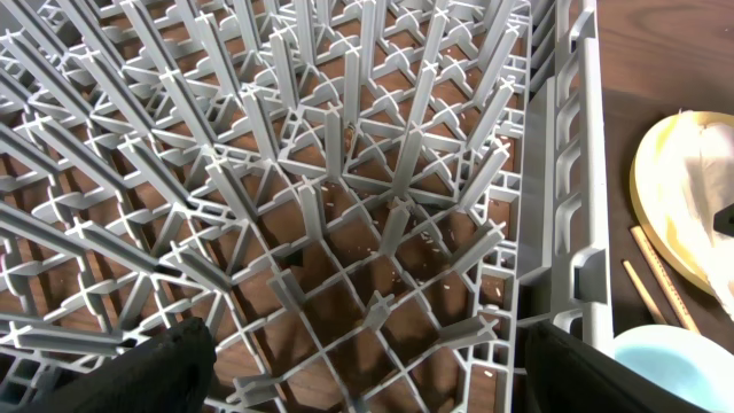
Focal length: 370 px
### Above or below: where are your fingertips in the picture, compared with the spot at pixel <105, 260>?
below

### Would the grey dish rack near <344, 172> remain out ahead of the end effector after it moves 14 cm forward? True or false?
true

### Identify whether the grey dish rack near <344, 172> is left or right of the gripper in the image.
left

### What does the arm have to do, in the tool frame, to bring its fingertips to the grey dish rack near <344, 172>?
left: 2.0 cm, down: 3.6 cm, forward: 21.3 cm

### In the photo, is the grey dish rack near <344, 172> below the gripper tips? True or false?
false

